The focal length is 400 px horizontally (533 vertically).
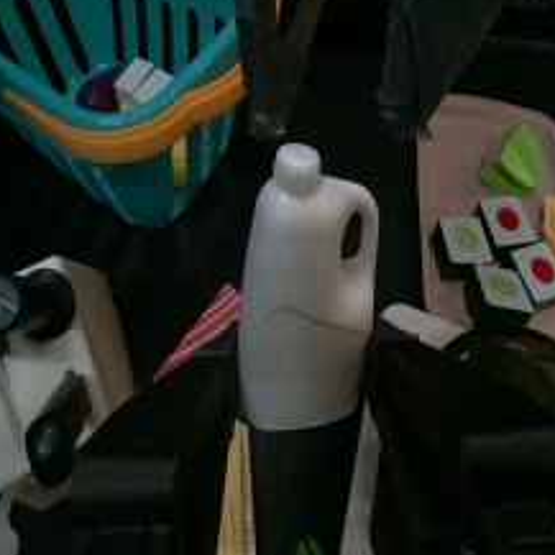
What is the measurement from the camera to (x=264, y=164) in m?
0.34

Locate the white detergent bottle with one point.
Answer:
(308, 287)

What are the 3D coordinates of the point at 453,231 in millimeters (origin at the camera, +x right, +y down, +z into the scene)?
(131, -26, 297)

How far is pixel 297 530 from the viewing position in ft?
0.77

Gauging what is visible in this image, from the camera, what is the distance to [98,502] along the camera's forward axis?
70 mm

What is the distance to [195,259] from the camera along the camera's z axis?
0.29 meters

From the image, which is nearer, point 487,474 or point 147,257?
point 487,474

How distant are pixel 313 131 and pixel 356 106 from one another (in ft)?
0.16

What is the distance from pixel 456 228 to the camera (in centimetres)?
29.9

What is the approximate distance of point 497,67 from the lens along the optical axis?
0.40 metres

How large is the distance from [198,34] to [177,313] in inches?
6.53

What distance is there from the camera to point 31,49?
1.022 ft

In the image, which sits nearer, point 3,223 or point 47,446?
point 47,446

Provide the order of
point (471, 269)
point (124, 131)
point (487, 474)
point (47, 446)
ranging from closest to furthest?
point (487, 474)
point (47, 446)
point (124, 131)
point (471, 269)

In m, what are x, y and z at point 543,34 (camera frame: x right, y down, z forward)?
(0.287, -0.197, 0.426)

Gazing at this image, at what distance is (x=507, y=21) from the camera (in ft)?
1.39

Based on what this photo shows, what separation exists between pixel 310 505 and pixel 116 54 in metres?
0.32

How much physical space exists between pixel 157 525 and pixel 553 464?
0.07 metres
